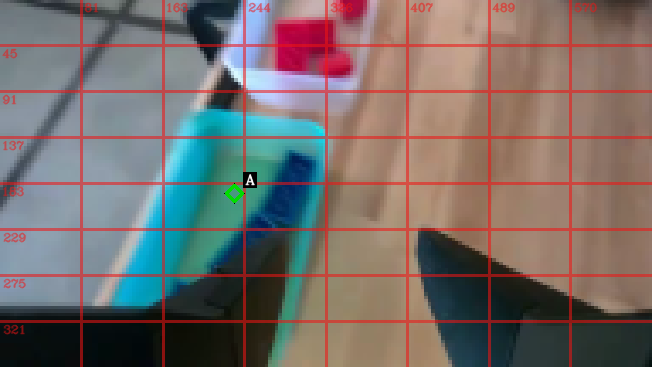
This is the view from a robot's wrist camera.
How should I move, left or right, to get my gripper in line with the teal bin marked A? Left.
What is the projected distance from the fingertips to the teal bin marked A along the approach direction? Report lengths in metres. Roughly 0.202 m.
